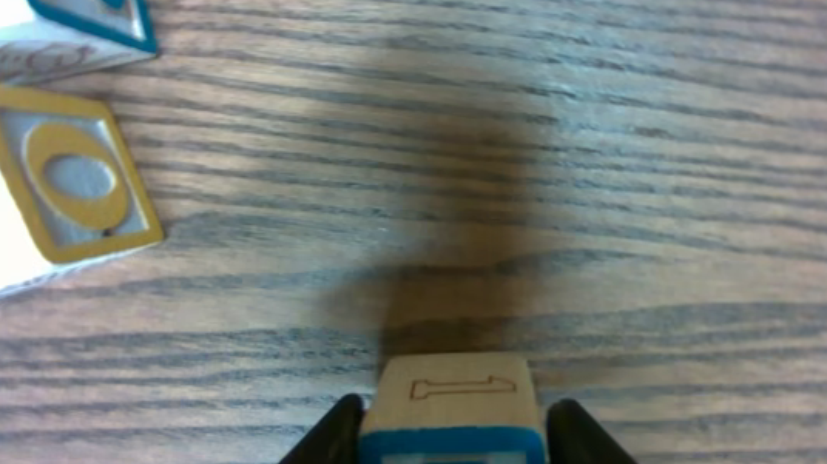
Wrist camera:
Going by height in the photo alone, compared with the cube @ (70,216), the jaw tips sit lower.
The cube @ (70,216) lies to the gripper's left.
